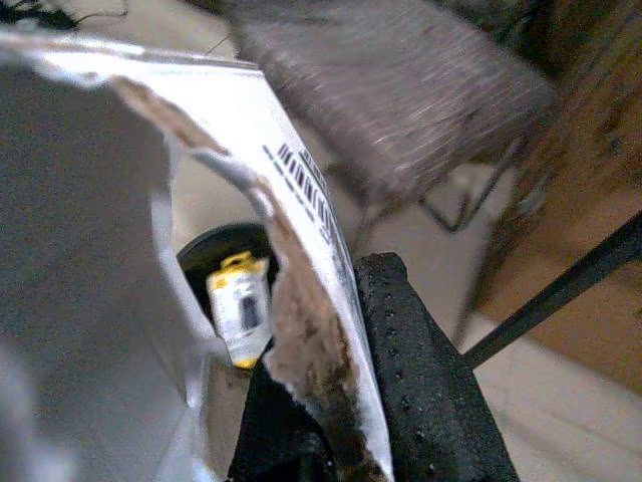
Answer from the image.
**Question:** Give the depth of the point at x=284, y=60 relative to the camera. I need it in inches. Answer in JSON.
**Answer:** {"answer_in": 25.5}

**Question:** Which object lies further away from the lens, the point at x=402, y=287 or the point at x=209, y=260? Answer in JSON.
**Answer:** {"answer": "point at x=209, y=260"}

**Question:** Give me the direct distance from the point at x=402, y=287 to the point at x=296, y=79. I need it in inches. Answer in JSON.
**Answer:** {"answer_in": 24.1}

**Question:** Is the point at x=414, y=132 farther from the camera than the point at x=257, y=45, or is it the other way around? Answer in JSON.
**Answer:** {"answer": "point at x=257, y=45"}

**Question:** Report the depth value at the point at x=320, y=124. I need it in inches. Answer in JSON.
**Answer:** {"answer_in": 24.0}

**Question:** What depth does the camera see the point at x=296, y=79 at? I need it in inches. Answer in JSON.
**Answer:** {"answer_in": 24.9}

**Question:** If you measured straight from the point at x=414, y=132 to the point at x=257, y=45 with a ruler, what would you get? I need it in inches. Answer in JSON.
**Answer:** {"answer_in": 12.4}

